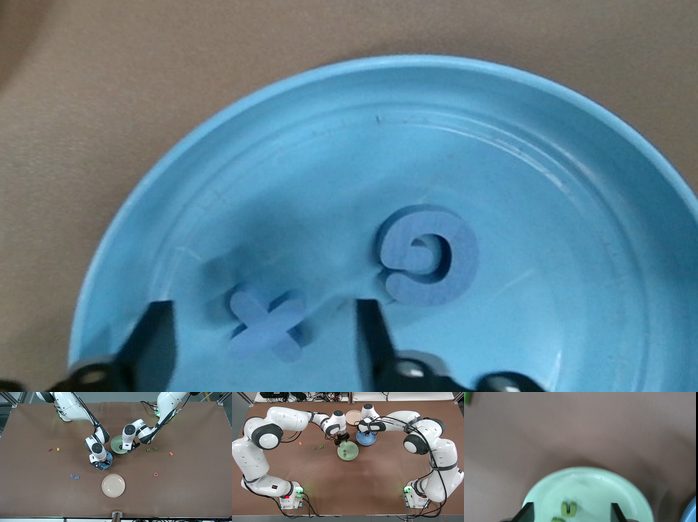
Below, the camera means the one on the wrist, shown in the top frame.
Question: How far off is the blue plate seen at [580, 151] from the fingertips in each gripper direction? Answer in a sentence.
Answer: The TCP reaches the blue plate seen at [580, 151] after a tool-frame translation of 9.5 cm to the right, 5.8 cm up and 0.9 cm back.

